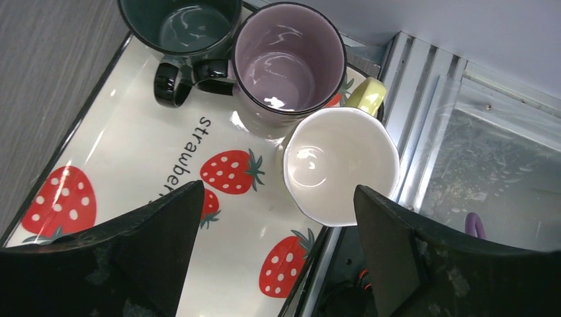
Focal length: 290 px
Turning the camera which way, right or left, would fail to move the strawberry tray at 139,148 toward the centre of the frame? Return JSON. Answer: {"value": "right"}
If the strawberry tray at 139,148 were pushed directly toward the centre of the photo, which way would it move in the image, left or right? Return JSON. Answer: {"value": "right"}
